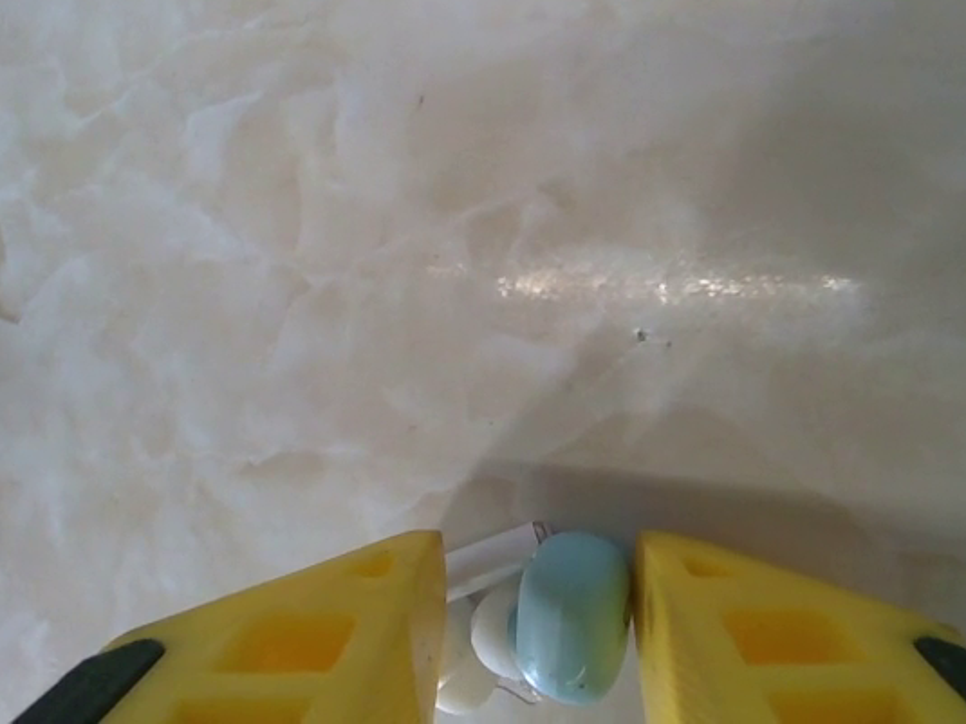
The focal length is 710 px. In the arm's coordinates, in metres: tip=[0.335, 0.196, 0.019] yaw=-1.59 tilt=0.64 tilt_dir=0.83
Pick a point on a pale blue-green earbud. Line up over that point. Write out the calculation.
Pale blue-green earbud: at (571, 641)
Going straight down, the gripper lands at: (539, 566)
Offset right in the image ≈ 0.006 m
Offset up in the image ≈ -0.007 m
Image right, in the arm's axes = (cos(yaw), sin(yaw)) = (cos(-1.59), sin(-1.59)) = (-0.019, -1.000)
Image up, in the arm's axes = (-sin(yaw), cos(yaw)) = (1.000, -0.019)
Move = offset right × image right + offset up × image up = 0.006 × (-0.019, -1.000) + (-0.007) × (1.000, -0.019) = (-0.007, -0.006) m
Goal = tip + move = (0.335, 0.196) + (-0.007, -0.006) = (0.328, 0.190) m
Length of the move = √((-0.007)² + (-0.006)²) = 0.009 m
Lined up already (within 0.02 m)? 0.009 < 0.02, so yes
